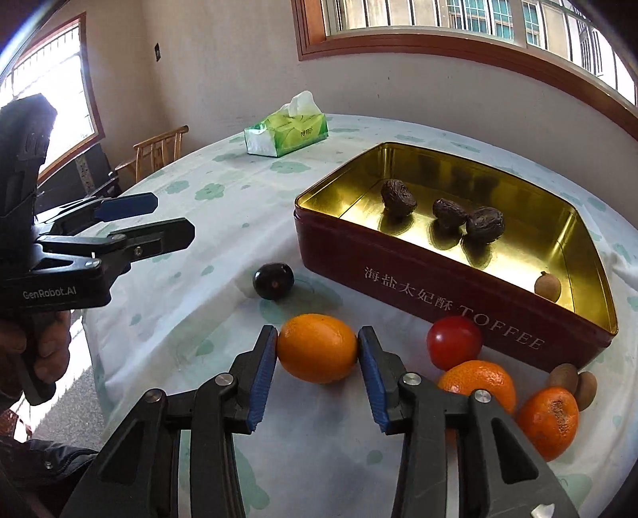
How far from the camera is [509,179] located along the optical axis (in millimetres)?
186

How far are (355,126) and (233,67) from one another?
95.7cm

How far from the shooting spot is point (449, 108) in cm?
49.7

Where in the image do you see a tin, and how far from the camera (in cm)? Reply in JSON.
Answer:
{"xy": [398, 279], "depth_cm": 13.4}

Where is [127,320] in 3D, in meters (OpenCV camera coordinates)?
(-0.163, 0.042, 0.161)

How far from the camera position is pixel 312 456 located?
93mm

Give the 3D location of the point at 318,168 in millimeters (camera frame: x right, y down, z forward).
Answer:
(0, -144, 324)

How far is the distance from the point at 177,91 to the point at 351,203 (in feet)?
7.095

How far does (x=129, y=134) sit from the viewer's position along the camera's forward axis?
180.0cm

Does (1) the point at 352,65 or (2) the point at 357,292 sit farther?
(1) the point at 352,65

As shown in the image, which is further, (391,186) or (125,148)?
(125,148)

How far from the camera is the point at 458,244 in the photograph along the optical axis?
0.614ft

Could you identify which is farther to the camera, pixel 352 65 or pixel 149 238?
pixel 352 65

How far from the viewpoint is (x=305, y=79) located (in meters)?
0.734

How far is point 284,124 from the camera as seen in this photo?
363 millimetres

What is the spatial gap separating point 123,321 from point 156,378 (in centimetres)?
7.6

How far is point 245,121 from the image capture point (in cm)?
110.7

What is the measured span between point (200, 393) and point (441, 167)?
285mm
